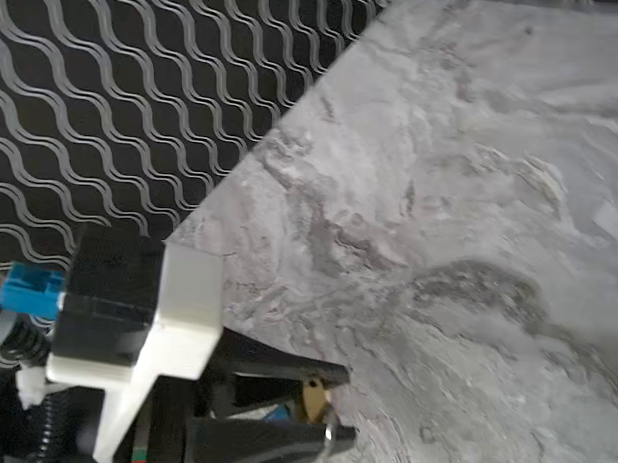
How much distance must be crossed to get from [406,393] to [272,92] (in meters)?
0.534

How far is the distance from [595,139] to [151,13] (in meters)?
0.547

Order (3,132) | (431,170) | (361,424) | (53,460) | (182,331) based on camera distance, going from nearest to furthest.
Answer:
(182,331) < (53,460) < (361,424) < (431,170) < (3,132)

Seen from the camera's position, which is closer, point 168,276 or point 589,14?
point 168,276

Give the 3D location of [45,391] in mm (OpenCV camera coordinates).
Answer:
(-101, 58, 156)

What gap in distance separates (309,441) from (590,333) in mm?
270

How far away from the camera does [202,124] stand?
69.3 centimetres

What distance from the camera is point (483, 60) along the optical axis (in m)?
0.561

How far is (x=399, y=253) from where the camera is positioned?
1.501 ft

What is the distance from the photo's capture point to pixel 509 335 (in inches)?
14.32

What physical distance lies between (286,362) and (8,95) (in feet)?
1.739

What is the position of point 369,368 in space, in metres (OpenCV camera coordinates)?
(0.055, 0.123, 0.402)

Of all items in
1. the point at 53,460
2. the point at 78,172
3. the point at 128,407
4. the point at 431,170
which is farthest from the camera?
the point at 78,172

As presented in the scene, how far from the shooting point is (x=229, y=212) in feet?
2.049

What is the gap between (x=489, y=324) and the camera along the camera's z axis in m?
0.376

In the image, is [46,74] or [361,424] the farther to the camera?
[46,74]

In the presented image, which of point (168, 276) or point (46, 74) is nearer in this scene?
point (168, 276)

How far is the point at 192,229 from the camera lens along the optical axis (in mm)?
644

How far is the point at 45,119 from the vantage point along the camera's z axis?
1.835 feet

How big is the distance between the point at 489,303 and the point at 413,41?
412 millimetres

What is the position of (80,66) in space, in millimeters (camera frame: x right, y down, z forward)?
(-298, -199, 561)

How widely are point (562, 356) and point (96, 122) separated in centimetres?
60.7

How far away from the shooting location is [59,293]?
0.359 feet
